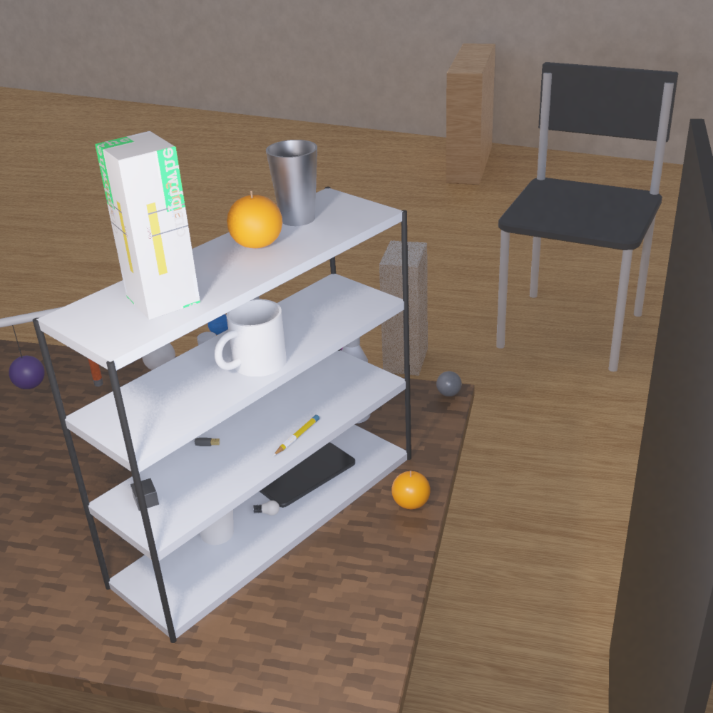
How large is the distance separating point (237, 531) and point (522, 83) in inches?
146.03

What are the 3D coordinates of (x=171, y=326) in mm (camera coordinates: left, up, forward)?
(213, 35, 1056)

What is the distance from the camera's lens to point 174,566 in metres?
1.336

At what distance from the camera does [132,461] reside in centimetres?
106.5

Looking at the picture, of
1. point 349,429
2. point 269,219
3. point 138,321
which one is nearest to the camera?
point 138,321

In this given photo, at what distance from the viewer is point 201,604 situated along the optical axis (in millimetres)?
1271

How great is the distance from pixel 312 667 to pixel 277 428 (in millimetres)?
350

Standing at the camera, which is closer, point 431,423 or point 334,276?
point 334,276

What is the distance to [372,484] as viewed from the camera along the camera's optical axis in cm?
148.3

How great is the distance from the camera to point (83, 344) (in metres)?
1.031

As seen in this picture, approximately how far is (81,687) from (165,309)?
1.721ft

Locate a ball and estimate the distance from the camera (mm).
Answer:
(218, 324), 1585 mm

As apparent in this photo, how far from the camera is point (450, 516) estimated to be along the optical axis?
2.413m

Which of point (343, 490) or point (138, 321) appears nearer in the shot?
point (138, 321)

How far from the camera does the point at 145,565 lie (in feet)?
4.399

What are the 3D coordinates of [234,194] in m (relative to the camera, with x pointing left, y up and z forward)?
(0.583, 0.774, 4.364)

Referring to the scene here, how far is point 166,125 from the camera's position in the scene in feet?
17.346

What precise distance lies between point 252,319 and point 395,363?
5.715ft

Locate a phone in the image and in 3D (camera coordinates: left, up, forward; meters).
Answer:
(309,475), at (0.077, -0.192, 1.483)
